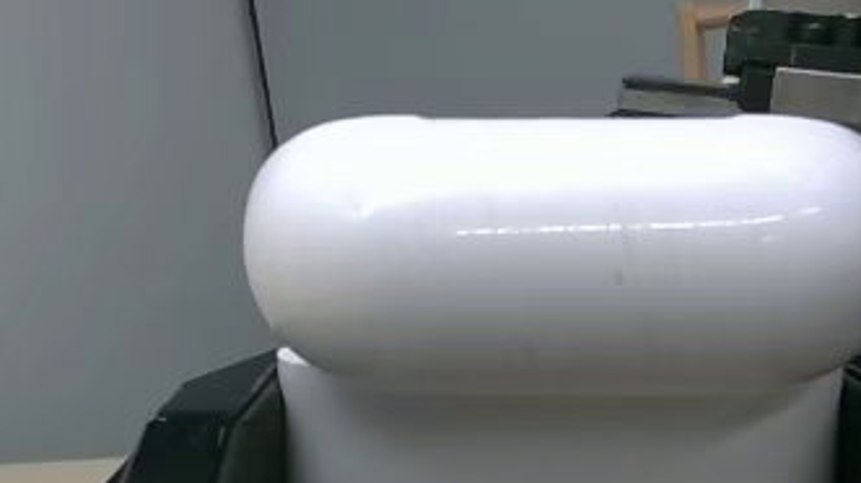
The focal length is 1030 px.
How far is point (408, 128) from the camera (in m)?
0.08
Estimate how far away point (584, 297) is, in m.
0.07
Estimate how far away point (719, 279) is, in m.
0.07
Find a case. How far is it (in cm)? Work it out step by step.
Pixel: (571, 403)
Opposite edges: (284, 394), (839, 391)
Size in pixels = √((839 − 284)² + (394 − 391)²) = 555 px
Physical size ≈ 4.7 cm
Depth = focal length × physical size / size in pixels = 1030 × 4.7 / 555 = 8.7 cm
